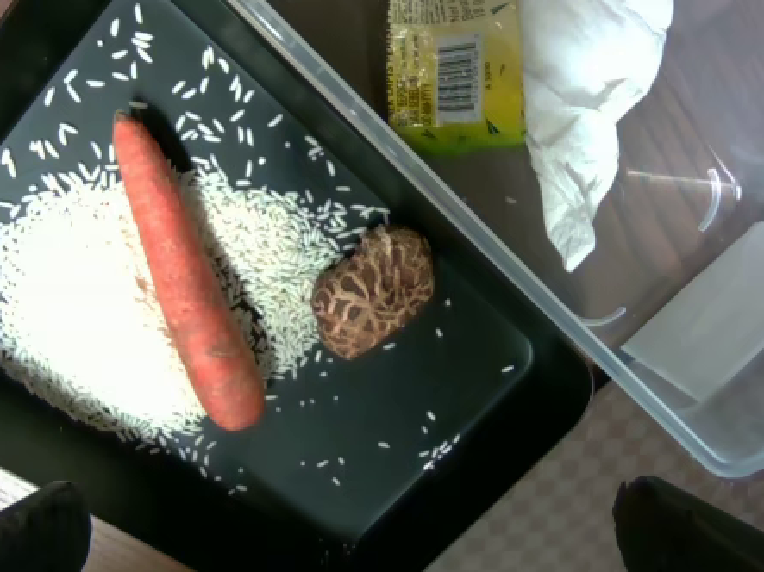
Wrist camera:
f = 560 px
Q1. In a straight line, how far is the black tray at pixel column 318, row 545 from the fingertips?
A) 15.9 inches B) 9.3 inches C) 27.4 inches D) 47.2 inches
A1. B

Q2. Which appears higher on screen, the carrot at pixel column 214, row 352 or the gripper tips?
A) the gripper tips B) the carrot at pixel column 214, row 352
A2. B

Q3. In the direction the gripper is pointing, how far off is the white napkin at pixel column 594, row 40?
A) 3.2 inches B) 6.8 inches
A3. B

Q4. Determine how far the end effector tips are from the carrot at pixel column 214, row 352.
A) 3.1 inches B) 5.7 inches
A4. B

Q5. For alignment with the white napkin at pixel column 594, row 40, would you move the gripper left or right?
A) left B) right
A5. B

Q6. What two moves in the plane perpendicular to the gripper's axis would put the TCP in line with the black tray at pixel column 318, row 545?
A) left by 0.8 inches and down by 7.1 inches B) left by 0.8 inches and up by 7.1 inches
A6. A

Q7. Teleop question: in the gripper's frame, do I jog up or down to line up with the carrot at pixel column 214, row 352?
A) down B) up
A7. A

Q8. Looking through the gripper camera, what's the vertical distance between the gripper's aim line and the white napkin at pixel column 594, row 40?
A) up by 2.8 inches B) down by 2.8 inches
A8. A

